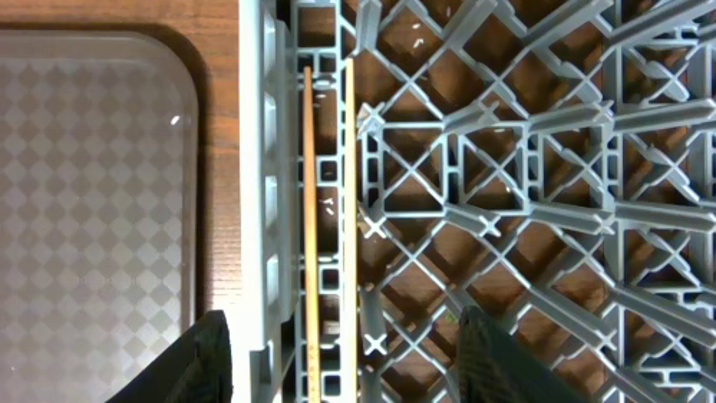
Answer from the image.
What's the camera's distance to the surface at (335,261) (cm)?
The photo places the surface at (335,261) at a depth of 29.1 centimetres.

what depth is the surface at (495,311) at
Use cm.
The estimated depth of the surface at (495,311) from the camera is 30.8 centimetres.

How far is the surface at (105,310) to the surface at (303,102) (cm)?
As the crow flies, the surface at (105,310) to the surface at (303,102) is 18.8 centimetres.

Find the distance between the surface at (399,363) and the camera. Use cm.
The depth of the surface at (399,363) is 30.8 centimetres.

